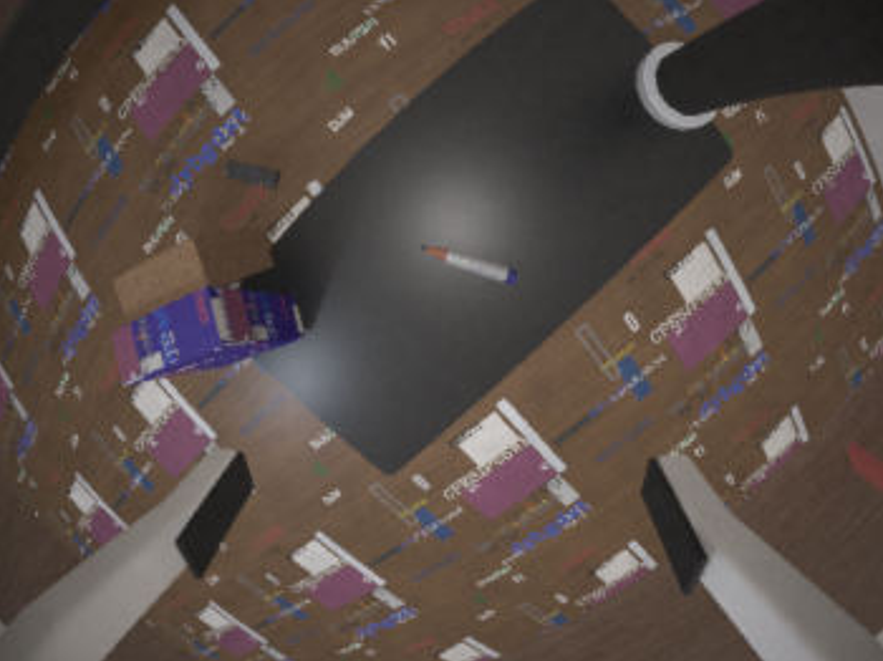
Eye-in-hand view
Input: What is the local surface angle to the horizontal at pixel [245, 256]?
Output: roughly 90 deg
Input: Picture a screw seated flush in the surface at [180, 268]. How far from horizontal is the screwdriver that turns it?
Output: roughly 90 deg
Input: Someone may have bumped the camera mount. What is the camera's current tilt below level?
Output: roughly 74 deg
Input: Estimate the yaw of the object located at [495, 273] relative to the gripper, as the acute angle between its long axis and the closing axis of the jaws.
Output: roughly 19 deg
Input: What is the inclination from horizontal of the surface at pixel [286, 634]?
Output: roughly 0 deg
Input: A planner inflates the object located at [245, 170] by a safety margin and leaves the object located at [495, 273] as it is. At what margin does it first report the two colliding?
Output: roughly 15.0 centimetres
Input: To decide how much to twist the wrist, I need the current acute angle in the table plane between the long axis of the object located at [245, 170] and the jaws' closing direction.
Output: roughly 18 deg
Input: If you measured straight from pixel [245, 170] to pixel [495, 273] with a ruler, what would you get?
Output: roughly 25.5 centimetres
